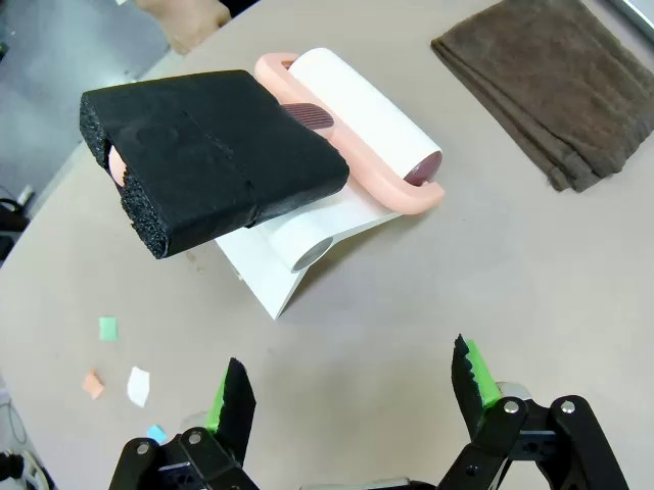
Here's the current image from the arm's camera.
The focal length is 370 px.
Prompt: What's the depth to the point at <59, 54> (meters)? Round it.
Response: 0.75 m

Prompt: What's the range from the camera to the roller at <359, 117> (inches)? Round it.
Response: 7 in

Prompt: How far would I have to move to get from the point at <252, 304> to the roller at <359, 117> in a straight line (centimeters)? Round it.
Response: 14 cm

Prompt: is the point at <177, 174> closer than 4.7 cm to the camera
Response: nope

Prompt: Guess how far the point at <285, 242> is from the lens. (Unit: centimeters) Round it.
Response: 16 cm

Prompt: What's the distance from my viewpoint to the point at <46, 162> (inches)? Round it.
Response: 38 in

